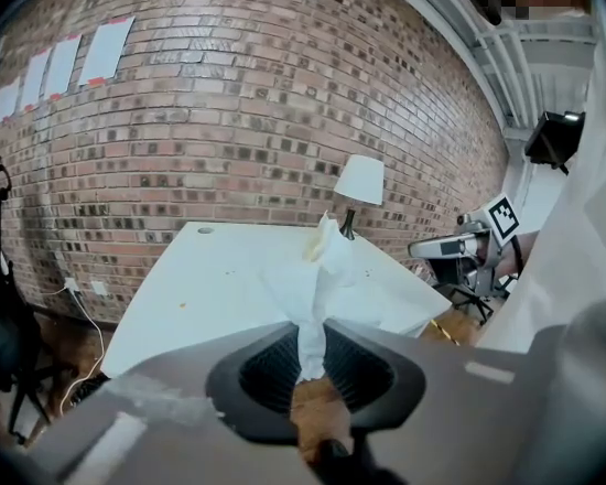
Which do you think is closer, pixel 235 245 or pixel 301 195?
pixel 235 245

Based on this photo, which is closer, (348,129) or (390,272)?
(390,272)

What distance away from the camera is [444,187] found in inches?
41.63

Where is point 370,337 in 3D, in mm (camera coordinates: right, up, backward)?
(36, -51, -79)

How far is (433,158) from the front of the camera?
0.891 meters

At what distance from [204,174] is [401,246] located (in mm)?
1304

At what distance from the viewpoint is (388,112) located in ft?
2.195

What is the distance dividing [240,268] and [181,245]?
222 mm

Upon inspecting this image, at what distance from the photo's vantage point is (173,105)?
1.348 feet

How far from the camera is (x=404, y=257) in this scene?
1.231 metres

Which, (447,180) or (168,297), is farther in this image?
(447,180)

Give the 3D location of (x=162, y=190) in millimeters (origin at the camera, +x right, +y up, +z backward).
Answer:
(-557, 203, -531)

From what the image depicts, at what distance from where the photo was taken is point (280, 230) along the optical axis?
693 mm

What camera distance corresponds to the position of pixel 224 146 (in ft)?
1.791

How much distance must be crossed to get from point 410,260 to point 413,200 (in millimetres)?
562

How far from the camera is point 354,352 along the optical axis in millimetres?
73

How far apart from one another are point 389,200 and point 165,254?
108.4 cm

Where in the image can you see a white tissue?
(320,270)

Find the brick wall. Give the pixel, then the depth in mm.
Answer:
(226, 114), 495 mm
